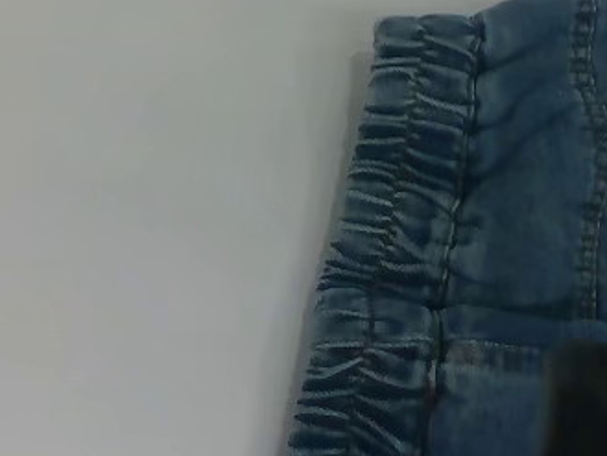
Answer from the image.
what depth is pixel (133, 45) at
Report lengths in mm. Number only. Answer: 418
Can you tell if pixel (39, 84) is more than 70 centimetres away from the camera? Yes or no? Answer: no
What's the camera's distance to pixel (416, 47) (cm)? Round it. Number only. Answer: 40
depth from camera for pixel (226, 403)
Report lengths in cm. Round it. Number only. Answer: 37
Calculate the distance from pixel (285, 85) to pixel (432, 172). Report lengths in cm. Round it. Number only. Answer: 7
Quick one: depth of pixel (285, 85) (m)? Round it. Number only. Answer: 0.42
